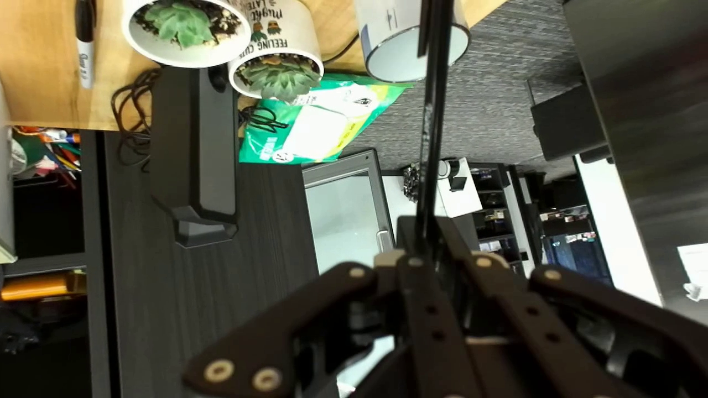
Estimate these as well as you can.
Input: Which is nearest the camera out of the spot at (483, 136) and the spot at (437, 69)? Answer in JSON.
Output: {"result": "spot at (437, 69)"}
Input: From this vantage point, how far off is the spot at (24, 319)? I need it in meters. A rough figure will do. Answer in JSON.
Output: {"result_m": 0.7}
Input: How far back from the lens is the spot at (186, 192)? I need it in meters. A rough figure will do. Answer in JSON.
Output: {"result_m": 0.3}
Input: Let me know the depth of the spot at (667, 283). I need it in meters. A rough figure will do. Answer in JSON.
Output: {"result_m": 2.2}
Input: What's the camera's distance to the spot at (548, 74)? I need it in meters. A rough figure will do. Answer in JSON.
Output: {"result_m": 3.2}
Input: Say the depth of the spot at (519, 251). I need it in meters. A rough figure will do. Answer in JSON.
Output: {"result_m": 5.3}
